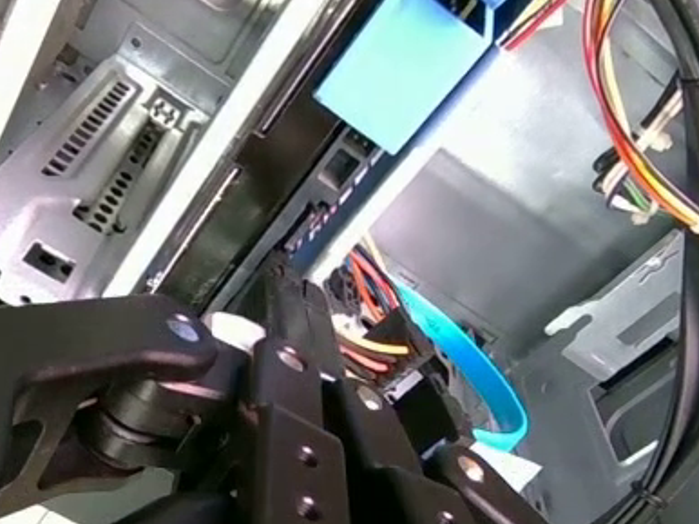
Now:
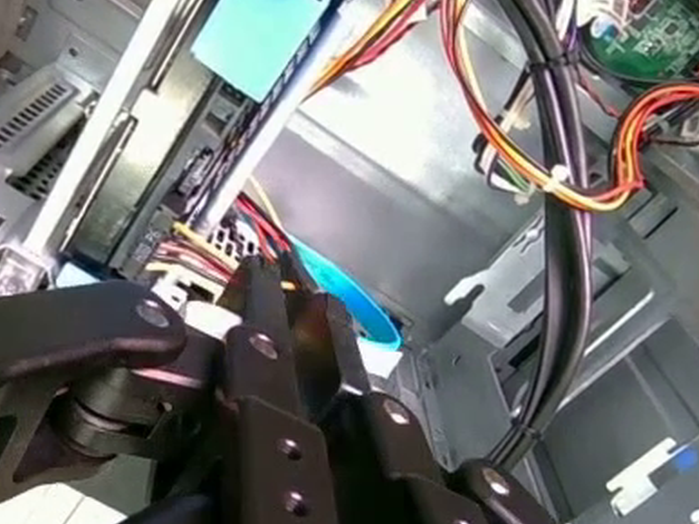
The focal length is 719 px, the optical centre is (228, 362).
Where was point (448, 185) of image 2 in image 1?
[549, 194]
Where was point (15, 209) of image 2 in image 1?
[86, 249]
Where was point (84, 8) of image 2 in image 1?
out of view
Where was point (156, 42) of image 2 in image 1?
[276, 75]
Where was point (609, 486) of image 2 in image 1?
out of view
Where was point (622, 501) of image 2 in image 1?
out of view
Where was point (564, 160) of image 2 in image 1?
out of view
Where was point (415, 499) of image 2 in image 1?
on the gripper
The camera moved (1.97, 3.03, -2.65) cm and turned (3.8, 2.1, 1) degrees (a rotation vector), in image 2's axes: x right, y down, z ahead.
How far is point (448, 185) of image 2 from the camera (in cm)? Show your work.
Match in image 1: (549, 194)
Lens distortion: small
With the camera's turn undone = (549, 194) rotated by (-3.8, -2.1, -1) degrees = (511, 241)
Parallax in x = 511 - 448 = 63 px
Pixels from centre = 511 - 228 = 283 px
Depth = (focal length · move right - pixels from centre · move ahead) / parallax = (719 · 1.97 - 283 · (-2.65)) / 63 = (1416.43 - (-749.95)) / 63 = 2166.38 / 63 = 34.4 cm
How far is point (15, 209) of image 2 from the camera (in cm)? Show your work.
Match in image 1: (86, 249)
Lens distortion: small
With the camera's turn undone = (86, 249) rotated by (-3.8, -2.1, -1) degrees = (58, 299)
Parallax in y = 299 - 209 = 90 px
Pixels from centre = 299 - 362 = -63 px
Depth = (focal length · move down - pixels from centre · move ahead) / parallax = (719 · 3.03 - (-63) · (-2.65)) / 90 = (2178.57 - 166.95) / 90 = 2011.62 / 90 = 22.4 cm
